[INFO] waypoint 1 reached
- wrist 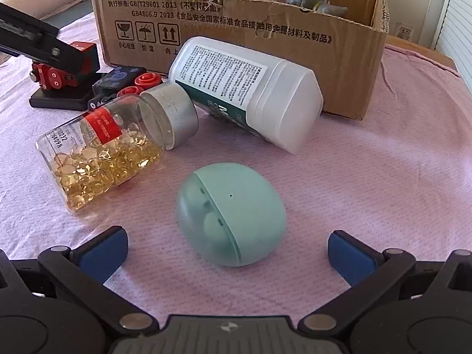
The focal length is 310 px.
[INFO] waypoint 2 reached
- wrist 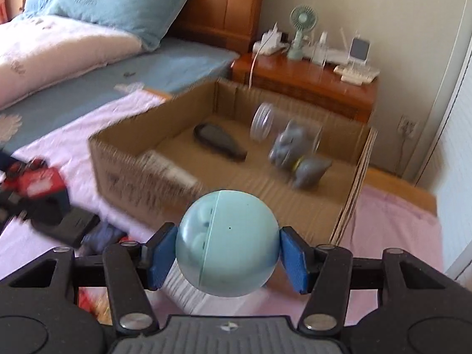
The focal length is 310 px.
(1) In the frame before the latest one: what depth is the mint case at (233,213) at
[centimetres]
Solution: ~13.6 cm
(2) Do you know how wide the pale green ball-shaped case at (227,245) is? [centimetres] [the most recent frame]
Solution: ~4.2 cm
